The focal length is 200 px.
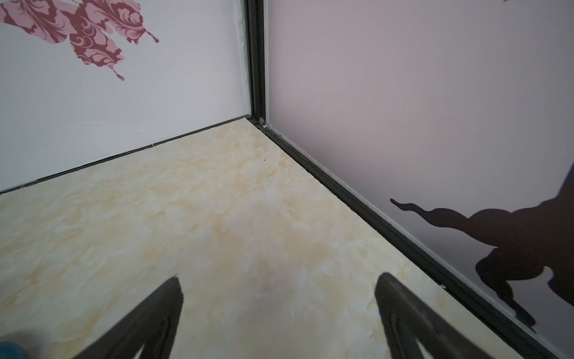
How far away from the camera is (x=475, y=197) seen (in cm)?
22.9

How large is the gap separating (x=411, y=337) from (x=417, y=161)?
0.244 m

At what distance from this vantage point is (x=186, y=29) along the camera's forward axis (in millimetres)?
390

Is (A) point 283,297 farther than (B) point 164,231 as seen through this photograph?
No

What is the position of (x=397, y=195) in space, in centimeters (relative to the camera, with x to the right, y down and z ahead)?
(18.1, 3.6, 30.8)

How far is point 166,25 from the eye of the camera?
1.212 ft

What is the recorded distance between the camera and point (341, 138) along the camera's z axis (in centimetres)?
36.1

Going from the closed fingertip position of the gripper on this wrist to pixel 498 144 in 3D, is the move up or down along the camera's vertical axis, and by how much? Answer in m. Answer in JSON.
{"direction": "up", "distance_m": 0.074}

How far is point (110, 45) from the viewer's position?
13.35 inches

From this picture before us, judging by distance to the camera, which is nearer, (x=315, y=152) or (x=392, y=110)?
(x=392, y=110)

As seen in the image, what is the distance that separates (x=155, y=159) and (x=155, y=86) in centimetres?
14.0

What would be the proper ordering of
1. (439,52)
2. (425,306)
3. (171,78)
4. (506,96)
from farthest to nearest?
1. (171,78)
2. (439,52)
3. (506,96)
4. (425,306)

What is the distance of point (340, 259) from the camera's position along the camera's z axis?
23.7cm

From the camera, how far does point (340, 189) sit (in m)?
0.380

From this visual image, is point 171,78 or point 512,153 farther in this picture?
point 171,78

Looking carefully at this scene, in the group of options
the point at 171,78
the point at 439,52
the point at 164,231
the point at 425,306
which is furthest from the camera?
the point at 171,78

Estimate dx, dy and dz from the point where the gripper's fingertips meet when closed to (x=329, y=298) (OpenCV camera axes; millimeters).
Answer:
(54, 73, 114)

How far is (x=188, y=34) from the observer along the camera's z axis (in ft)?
1.298

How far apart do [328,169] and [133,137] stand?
0.403 metres

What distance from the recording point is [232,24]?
0.431 meters

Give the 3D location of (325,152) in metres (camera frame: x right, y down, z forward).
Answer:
(0.093, -0.033, 0.405)

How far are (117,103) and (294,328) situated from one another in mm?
447

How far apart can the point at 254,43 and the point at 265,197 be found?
0.326m

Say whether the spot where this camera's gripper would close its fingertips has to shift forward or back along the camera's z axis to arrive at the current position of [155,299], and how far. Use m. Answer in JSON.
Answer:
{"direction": "back", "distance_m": 0.017}

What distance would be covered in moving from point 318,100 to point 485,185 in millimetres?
257

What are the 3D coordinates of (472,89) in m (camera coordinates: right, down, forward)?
(0.196, -0.076, 0.203)

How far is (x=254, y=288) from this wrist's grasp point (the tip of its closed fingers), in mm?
139
